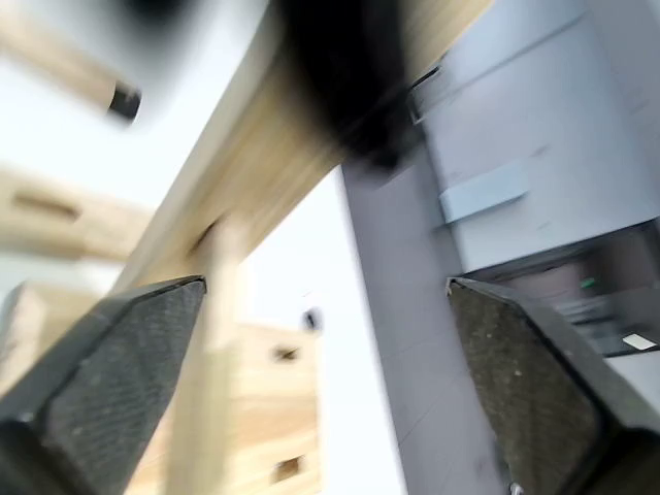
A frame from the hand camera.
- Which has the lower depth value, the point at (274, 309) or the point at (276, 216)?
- The point at (276, 216).
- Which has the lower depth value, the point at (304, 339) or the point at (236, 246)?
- The point at (236, 246).
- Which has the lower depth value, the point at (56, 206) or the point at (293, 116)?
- The point at (293, 116).
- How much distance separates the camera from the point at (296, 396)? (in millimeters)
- 306 mm.
